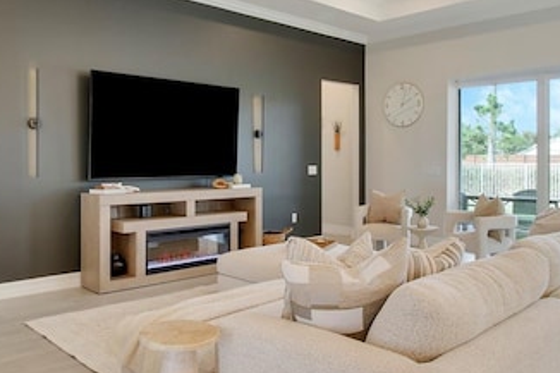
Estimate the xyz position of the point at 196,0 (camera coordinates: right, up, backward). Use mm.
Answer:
(-894, 1970, -5513)

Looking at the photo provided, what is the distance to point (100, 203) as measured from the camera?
14.4 ft

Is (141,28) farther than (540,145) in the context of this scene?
No

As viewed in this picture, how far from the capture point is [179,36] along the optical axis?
5.40 metres

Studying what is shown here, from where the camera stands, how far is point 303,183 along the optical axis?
6809mm

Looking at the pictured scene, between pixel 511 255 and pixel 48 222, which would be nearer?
pixel 511 255

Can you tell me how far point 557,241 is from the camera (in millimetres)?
2502

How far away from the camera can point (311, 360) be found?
1591 mm

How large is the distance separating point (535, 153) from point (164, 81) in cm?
433

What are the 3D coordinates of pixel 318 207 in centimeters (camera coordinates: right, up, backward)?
(49, -26, -704)

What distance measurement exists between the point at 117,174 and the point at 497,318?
3786mm

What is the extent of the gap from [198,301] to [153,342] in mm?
887

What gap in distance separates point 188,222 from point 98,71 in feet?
5.29

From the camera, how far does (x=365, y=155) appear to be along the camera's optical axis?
7686 mm

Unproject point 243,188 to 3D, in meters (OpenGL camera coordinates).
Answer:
(-0.40, -0.01, -5.58)

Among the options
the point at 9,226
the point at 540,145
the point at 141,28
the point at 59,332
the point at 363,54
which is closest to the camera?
the point at 59,332

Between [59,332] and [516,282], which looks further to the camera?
[59,332]

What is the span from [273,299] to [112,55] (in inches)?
128

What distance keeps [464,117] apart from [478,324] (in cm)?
571

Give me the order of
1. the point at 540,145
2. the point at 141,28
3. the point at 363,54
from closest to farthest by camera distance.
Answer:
the point at 141,28 → the point at 540,145 → the point at 363,54

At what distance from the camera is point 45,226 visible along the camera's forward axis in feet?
14.7

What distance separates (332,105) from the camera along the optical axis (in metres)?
8.25

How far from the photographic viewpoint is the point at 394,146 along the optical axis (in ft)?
24.3
